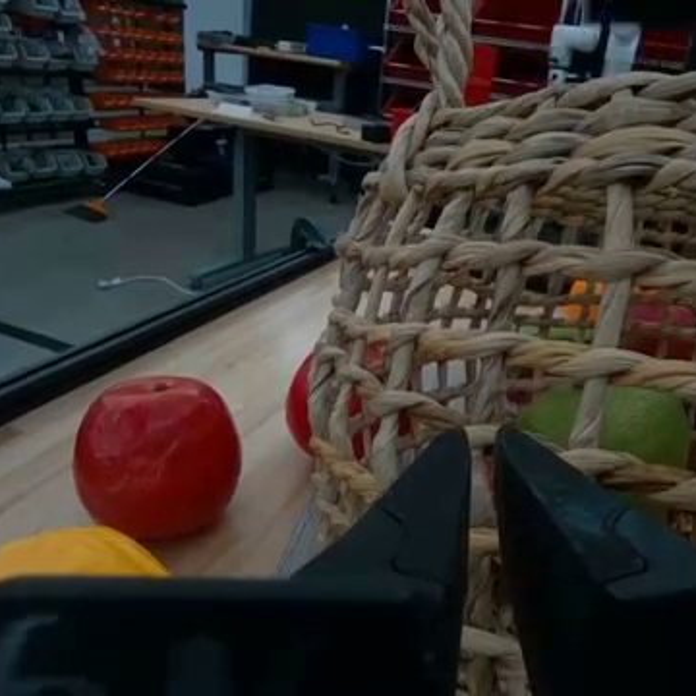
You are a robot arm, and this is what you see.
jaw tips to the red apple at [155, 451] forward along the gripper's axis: 0.153 meters
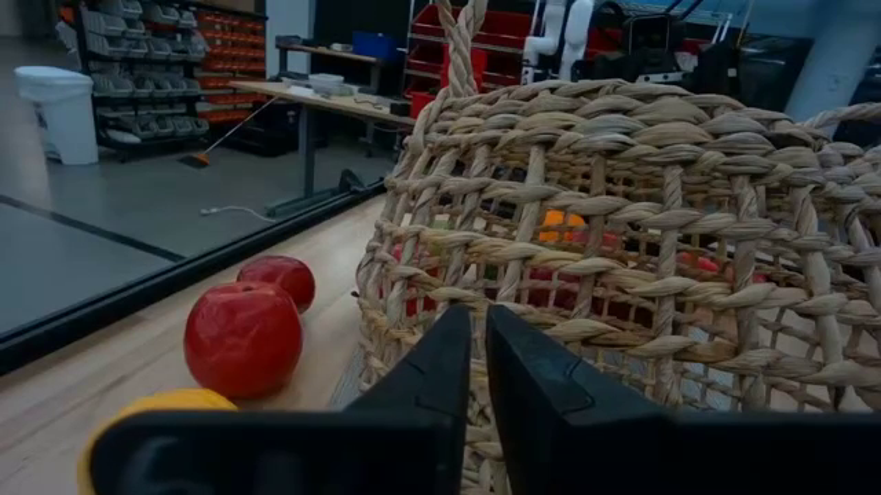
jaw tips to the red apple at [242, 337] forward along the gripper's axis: 0.150 meters
